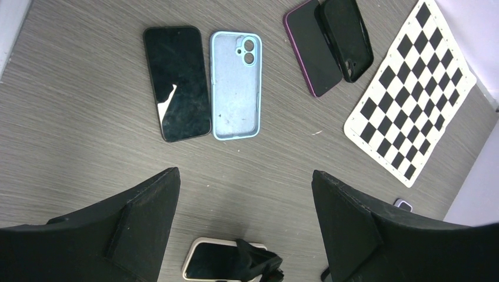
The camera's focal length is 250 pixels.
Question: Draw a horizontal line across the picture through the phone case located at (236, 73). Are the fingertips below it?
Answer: Yes.

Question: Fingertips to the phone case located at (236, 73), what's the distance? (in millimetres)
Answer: Distance is 249 millimetres.

